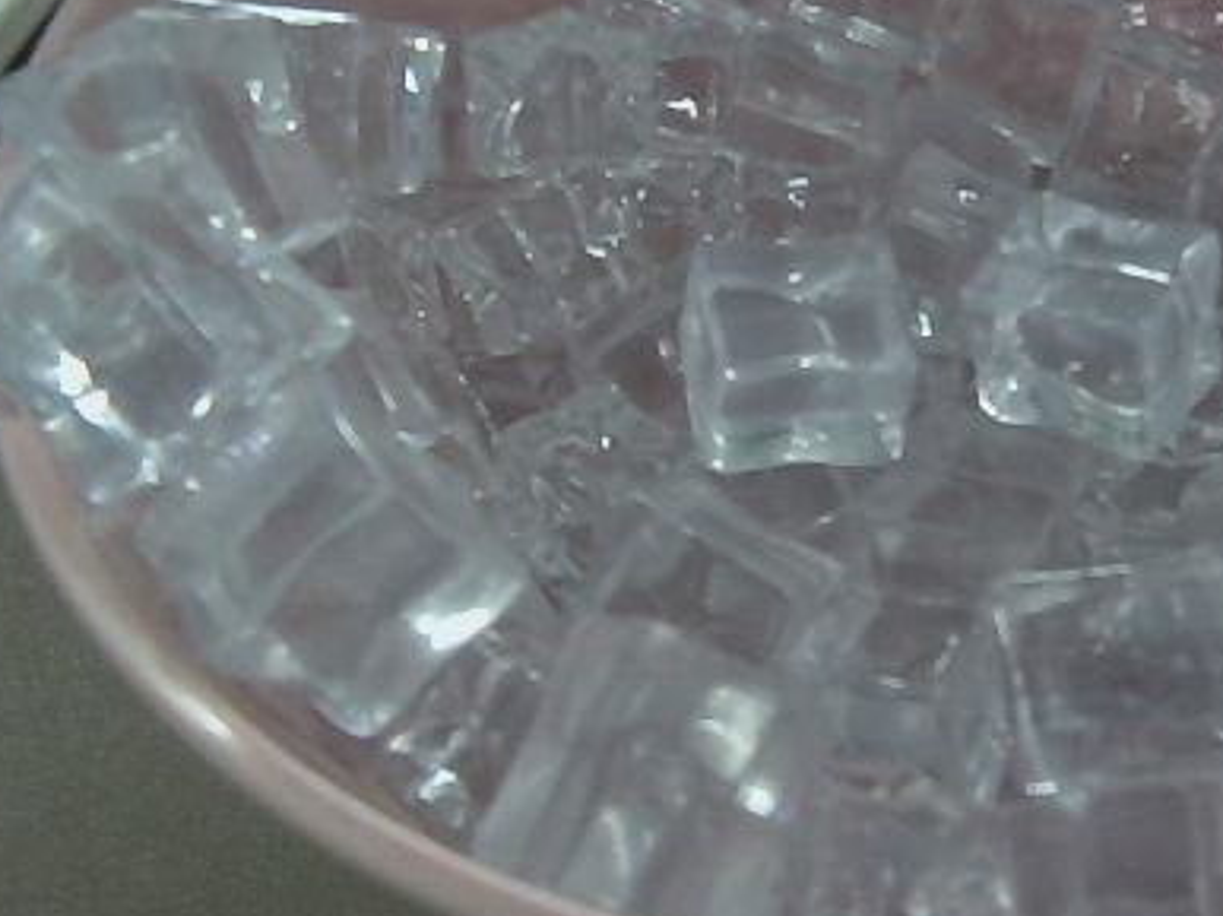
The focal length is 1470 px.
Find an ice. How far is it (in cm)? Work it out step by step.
Position in the image: (1091, 302)
Opposite edges: (961, 293), (1217, 354)
Apparent span = √((1217 - 961)² + (354 - 293)²) = 263 px
Real span ≈ 3.1 cm
Depth = focal length · real span / apparent span = 1470 · 3.1 / 263 = 17.3 cm
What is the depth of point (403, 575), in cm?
12.8
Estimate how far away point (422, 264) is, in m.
0.17
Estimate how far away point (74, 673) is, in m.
0.22
